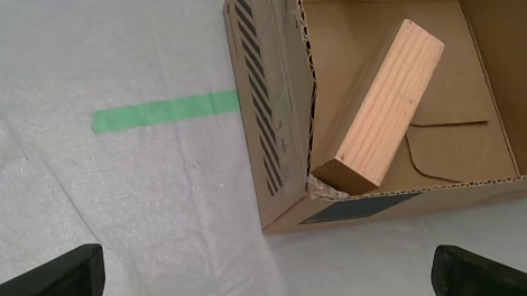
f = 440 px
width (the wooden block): 0.043 meters
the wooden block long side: 0.128 meters
